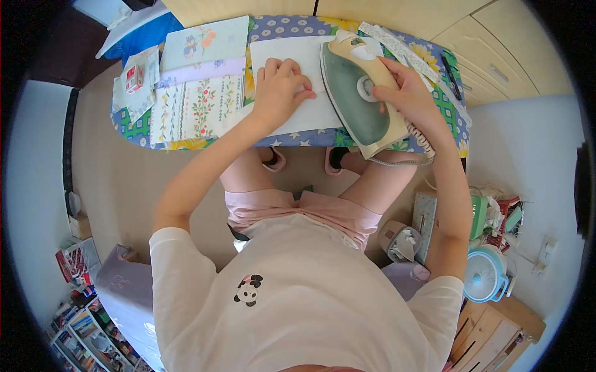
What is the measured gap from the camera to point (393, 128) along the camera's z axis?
0.230 metres

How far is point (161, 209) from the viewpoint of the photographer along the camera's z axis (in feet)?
0.800

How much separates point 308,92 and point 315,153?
23.51 inches

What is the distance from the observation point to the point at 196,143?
315 mm

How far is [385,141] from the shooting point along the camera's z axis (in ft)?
0.817

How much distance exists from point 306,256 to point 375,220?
28.0 centimetres

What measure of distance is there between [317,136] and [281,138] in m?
0.064

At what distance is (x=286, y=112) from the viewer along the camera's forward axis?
28.0 cm

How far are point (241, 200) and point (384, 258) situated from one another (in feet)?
2.497

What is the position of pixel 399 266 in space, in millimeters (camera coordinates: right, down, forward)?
(497, 372, 786)

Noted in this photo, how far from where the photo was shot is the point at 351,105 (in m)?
0.275

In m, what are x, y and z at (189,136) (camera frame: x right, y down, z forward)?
(-0.206, -0.103, 0.310)

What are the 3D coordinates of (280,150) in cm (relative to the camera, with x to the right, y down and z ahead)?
(-7.7, -17.1, 81.1)

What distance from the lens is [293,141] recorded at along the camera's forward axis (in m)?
0.333

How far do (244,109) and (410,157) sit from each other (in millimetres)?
372

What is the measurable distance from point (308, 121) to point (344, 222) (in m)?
0.283

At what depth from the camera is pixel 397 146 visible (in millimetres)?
337

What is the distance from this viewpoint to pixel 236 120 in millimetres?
313
